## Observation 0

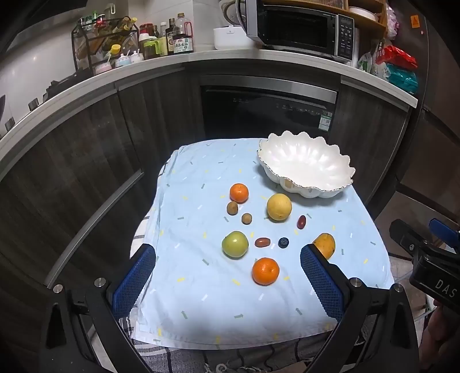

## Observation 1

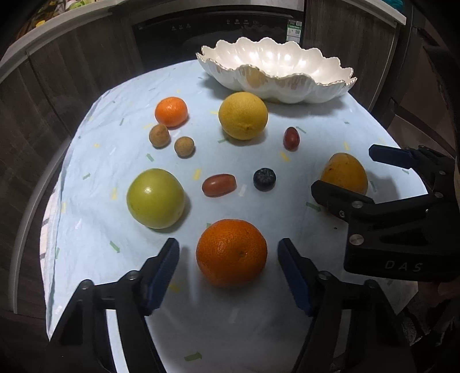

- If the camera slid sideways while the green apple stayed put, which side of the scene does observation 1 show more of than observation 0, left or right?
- Right
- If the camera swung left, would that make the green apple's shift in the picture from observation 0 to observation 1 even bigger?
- No
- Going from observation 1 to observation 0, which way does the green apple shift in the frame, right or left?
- Right
